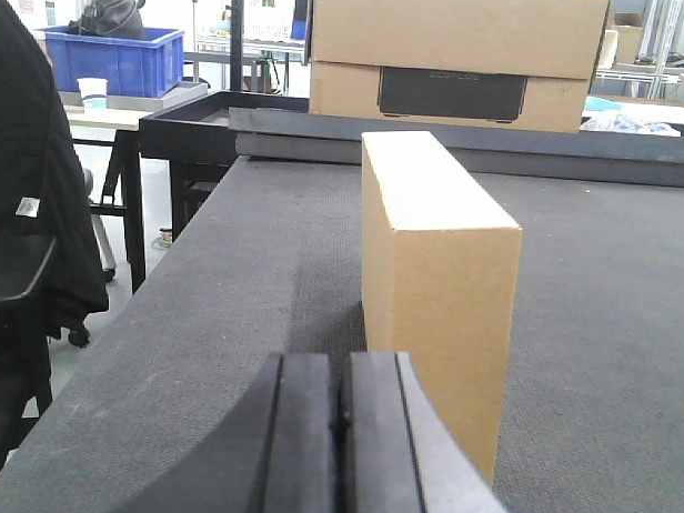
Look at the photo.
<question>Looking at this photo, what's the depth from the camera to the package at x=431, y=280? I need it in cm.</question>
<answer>23.4</answer>
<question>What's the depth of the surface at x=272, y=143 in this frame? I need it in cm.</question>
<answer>92.0</answer>
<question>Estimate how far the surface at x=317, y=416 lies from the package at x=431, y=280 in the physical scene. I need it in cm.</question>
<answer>15.1</answer>
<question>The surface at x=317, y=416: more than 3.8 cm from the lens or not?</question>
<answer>yes</answer>
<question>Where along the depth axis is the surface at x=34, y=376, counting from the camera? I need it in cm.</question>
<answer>88.4</answer>
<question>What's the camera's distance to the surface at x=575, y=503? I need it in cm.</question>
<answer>29.7</answer>
